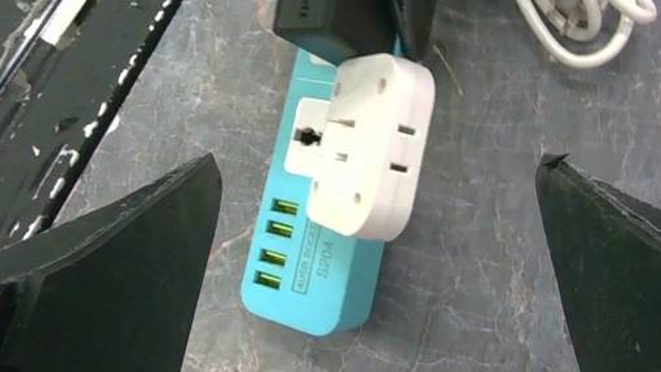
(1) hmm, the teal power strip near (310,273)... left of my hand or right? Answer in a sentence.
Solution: In this image, the teal power strip near (310,273) sits on the gripper's left.
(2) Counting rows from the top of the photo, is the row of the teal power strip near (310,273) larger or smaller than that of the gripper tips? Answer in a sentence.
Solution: The row number is larger for the teal power strip near (310,273).
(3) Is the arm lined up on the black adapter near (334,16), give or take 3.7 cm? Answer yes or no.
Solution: yes
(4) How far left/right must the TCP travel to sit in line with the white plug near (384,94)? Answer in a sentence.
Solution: The left-right offset of the white plug near (384,94) with respect to the end effector is 0.2 cm to the right.
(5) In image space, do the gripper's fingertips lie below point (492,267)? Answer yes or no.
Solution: No.
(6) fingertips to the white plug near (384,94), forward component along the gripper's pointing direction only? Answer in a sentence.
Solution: Projected onto the approach axis, the distance from the fingertips to the white plug near (384,94) comes to 4.4 cm.
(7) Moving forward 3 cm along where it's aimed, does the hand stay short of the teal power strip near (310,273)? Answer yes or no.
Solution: no
